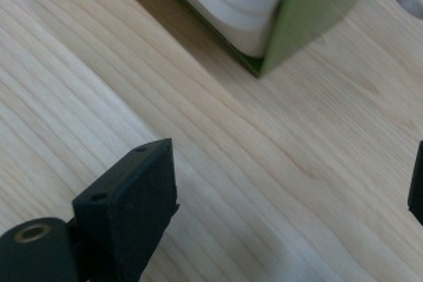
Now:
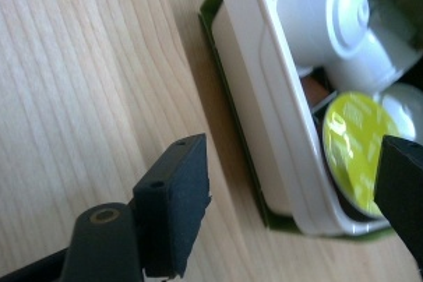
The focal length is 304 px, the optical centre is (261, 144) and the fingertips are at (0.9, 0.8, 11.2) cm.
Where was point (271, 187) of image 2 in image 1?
[232, 34]
